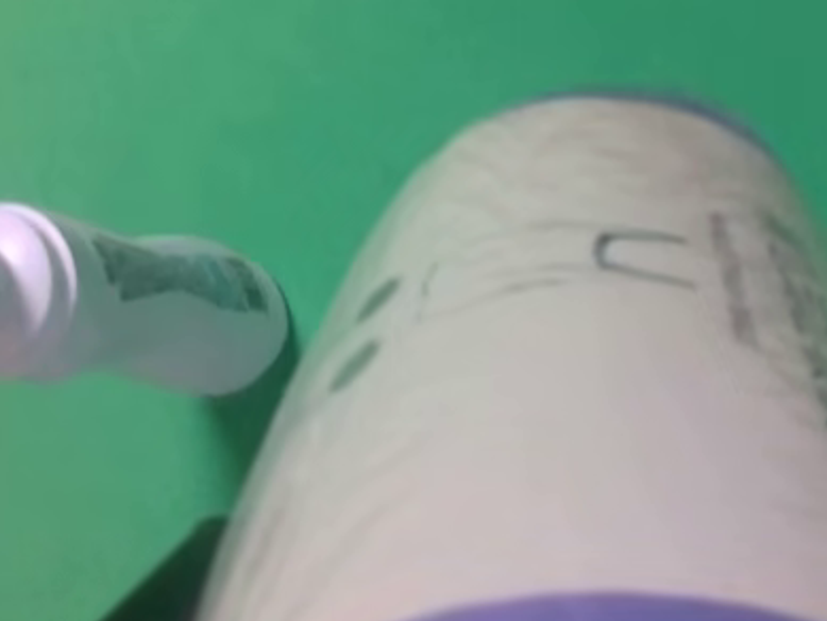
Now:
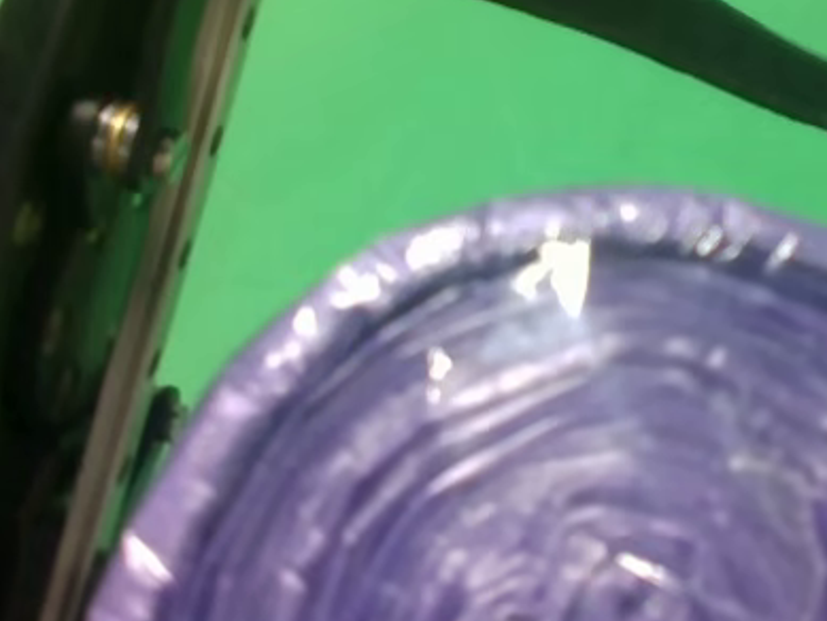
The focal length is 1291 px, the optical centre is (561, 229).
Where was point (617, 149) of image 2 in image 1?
out of view
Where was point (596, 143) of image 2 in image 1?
out of view
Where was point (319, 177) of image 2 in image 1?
out of view
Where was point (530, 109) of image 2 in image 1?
out of view
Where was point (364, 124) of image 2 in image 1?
out of view
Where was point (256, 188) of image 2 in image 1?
out of view
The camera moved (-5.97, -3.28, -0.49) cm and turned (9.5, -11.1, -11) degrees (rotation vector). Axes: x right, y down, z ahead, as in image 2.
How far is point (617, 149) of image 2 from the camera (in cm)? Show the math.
Match in image 1: out of view, so can't triangulate
Estimated depth ≈ 45.9 cm
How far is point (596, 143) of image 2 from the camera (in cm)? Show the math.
Match in image 1: out of view, so can't triangulate
Estimated depth ≈ 46.2 cm
